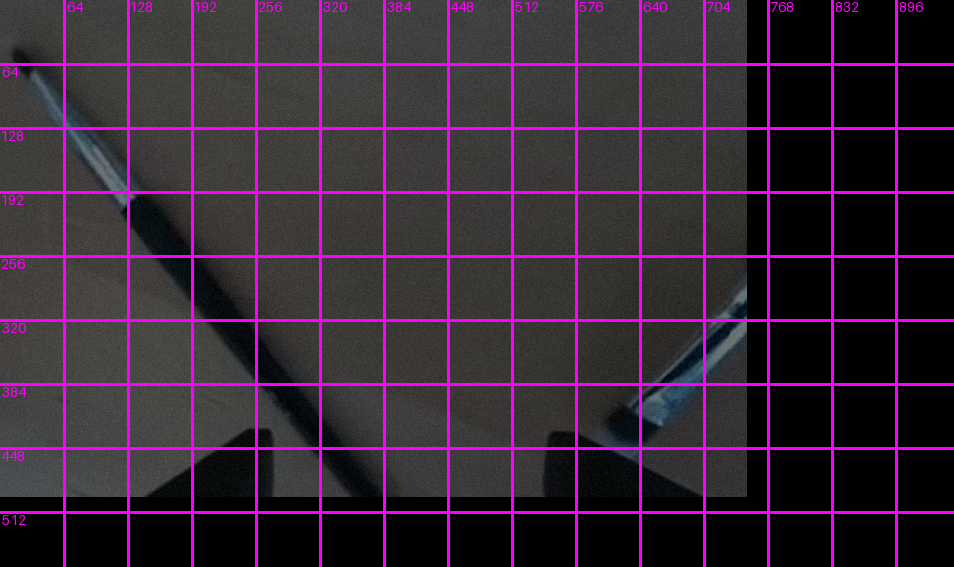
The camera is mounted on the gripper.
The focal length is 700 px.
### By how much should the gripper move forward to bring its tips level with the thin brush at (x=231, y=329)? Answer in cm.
approx. 3.1 centimeters

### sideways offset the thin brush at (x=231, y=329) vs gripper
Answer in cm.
3.4 centimeters left

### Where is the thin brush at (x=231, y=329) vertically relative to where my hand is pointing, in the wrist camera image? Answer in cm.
1.1 centimeters up

